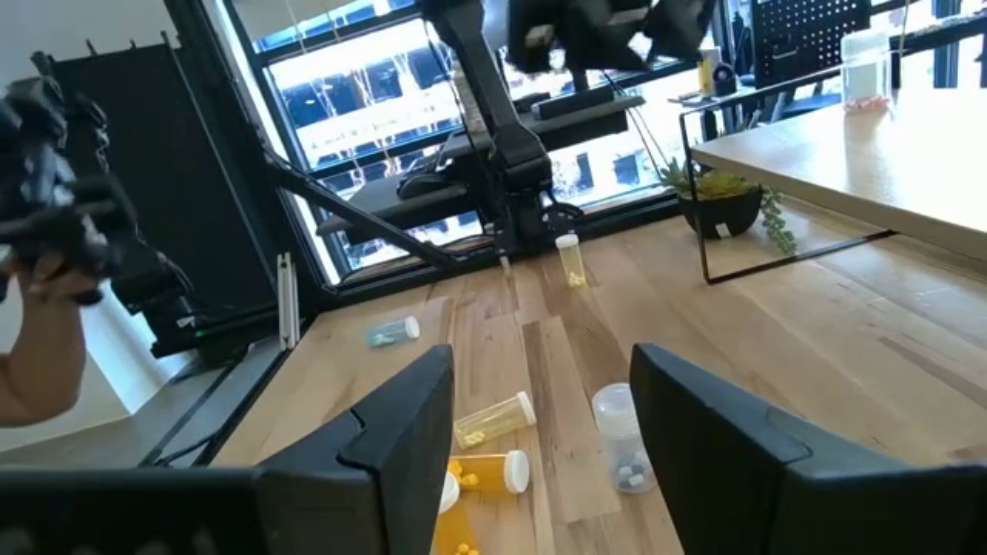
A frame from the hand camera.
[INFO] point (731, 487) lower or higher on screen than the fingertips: Lower.
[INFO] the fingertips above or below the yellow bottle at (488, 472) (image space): Above.
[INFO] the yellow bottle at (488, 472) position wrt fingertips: Left by 2cm; down by 18cm; forward by 17cm.
